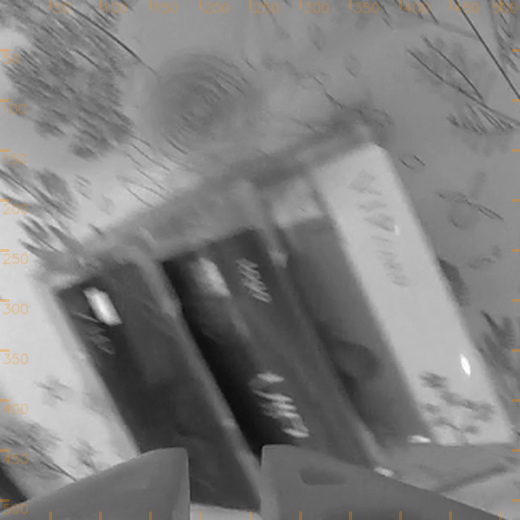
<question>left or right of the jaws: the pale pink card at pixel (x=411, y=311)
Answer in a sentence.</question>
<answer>The side of the gripper that the pale pink card at pixel (x=411, y=311) is on is the right.</answer>
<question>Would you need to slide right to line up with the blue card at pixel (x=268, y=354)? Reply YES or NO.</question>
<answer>YES.</answer>
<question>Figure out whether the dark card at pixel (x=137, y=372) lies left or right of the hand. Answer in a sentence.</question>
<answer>To center on the dark card at pixel (x=137, y=372), the arm must translate left.</answer>
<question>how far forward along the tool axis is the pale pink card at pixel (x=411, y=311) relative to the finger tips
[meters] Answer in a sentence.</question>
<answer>Only counting the approach direction, the pale pink card at pixel (x=411, y=311) is forward of the fingertip plane by 0.073 metres.</answer>
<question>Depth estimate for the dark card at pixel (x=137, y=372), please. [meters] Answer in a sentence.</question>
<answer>From where the picture was taken, the dark card at pixel (x=137, y=372) is about 0.201 metres away.</answer>
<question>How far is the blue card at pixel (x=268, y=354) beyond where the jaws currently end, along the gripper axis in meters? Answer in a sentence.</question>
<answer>Along the gripper's pointing direction, the blue card at pixel (x=268, y=354) lies ahead of the fingertips by 0.081 metres.</answer>
